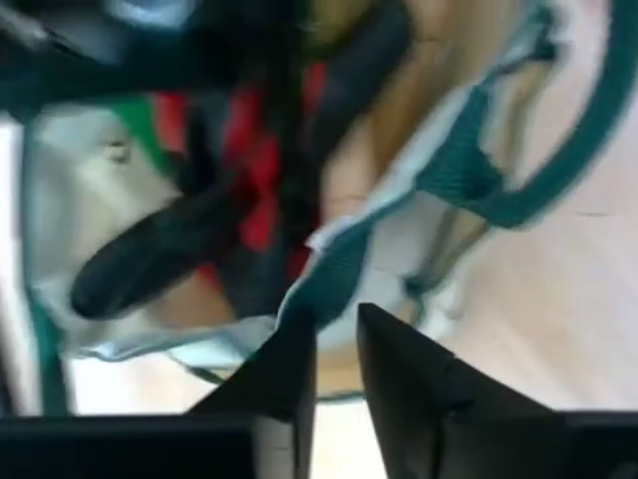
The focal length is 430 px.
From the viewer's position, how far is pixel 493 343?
21.7 cm

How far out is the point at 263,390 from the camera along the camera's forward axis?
6.4cm

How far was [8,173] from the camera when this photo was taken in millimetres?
374

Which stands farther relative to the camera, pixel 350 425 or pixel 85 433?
pixel 350 425

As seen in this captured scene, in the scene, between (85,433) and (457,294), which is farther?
(457,294)

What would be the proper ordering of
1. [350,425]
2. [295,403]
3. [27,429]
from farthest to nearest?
[350,425], [295,403], [27,429]

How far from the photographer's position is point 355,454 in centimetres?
23.7

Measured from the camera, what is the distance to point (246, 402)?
60mm

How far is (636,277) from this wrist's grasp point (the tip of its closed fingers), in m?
0.163

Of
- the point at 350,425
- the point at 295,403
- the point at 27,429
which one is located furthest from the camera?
the point at 350,425

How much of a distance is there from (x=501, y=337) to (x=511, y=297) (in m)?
0.020

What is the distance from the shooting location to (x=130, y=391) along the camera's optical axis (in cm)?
29.9

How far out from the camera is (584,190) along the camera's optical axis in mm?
208

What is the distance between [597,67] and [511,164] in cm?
5.7

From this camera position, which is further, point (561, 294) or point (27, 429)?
point (561, 294)

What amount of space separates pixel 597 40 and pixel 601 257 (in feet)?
0.336

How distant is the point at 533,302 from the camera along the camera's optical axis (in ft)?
0.695

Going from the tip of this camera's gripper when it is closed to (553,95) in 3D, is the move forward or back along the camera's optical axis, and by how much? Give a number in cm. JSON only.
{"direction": "forward", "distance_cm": 10.6}

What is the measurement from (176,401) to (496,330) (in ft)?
0.677

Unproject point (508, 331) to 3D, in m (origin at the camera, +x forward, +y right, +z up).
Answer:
(0.215, 0.092, -0.045)

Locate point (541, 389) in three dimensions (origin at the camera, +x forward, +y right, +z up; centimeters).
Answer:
(20.8, 10.5, -7.1)

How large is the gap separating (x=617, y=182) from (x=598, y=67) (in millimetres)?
56

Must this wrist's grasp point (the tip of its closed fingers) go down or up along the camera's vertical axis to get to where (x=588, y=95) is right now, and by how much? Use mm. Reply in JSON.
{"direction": "up", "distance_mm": 88}

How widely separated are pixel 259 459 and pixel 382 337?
0.054 metres

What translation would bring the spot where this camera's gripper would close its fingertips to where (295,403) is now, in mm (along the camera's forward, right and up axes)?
(-49, -6, -3)

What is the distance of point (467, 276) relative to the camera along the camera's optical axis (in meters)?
0.225

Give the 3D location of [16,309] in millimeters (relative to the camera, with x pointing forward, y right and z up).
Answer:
(354, -262, -60)
